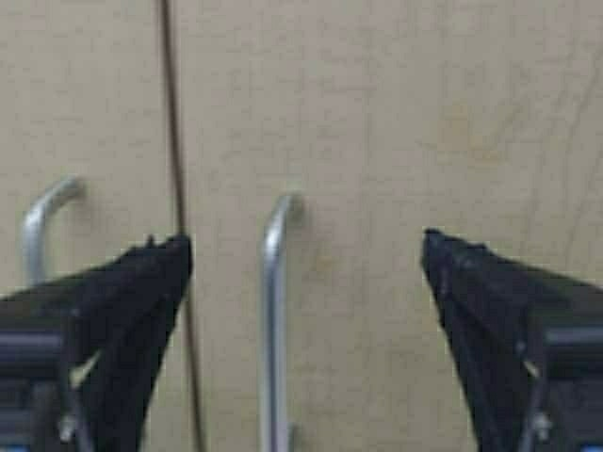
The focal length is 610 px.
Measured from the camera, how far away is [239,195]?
21.2 cm

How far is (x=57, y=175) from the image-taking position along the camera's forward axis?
22.0cm

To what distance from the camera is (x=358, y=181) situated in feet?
0.678

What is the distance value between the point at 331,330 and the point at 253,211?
0.056 m

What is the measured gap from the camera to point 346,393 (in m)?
0.241

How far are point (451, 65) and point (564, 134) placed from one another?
4.3 cm

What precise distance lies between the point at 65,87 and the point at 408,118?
11.7 cm

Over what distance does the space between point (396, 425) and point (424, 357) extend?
1.38 inches

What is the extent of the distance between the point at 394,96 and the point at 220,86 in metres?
0.057

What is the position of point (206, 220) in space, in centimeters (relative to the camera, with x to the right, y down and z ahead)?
(-4.3, 0.4, 21.7)

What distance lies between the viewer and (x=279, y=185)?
210mm

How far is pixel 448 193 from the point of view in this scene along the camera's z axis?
0.674 ft

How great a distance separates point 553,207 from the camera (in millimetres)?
205

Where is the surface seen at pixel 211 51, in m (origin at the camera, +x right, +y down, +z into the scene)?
(-0.038, -0.052, 0.196)

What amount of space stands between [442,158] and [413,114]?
1.8 cm

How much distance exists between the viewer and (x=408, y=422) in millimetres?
245

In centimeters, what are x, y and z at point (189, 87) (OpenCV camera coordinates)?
(-4.5, -4.1, 20.0)

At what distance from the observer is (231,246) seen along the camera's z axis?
0.220m
